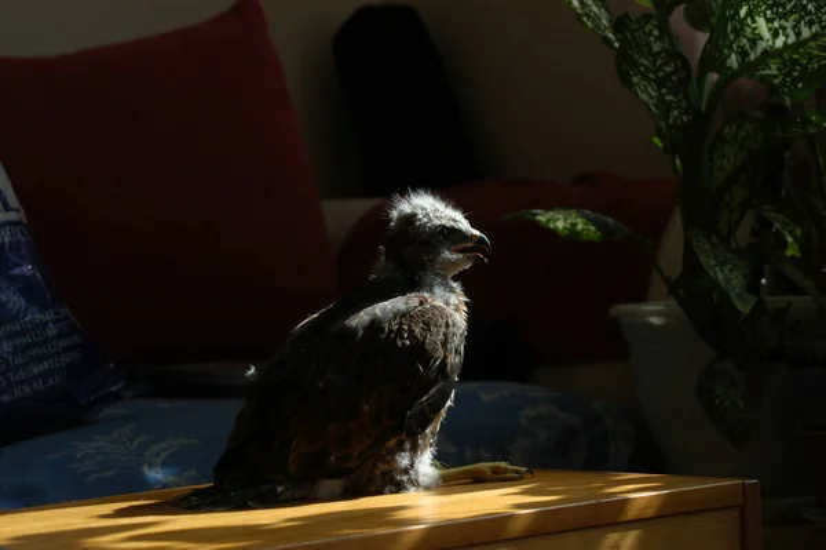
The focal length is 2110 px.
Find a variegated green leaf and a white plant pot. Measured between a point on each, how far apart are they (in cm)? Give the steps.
Variegated green leaf: pixel (654, 69), depth ≈ 255.1 cm
White plant pot: pixel (684, 414), depth ≈ 264.5 cm
Difference across the image ≈ 42.5 cm
Depth difference = 264.5 − 255.1 = 9.4 cm
Total distance = √(difference across the image² + depth difference²) = √(42.5² + 9.4²) = 43.5 cm
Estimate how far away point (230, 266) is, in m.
2.90
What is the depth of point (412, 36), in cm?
364.8
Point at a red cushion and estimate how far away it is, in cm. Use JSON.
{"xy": [545, 261], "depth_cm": 294.4}
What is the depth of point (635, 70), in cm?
254.5
